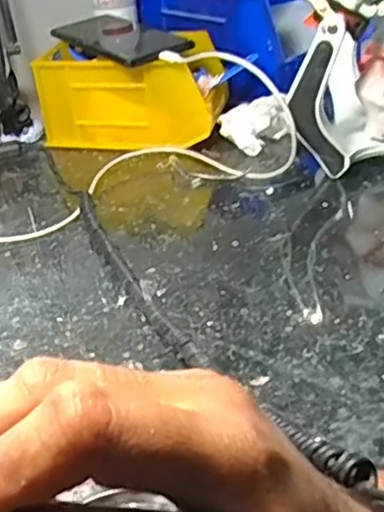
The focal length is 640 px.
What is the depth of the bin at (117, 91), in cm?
63.4
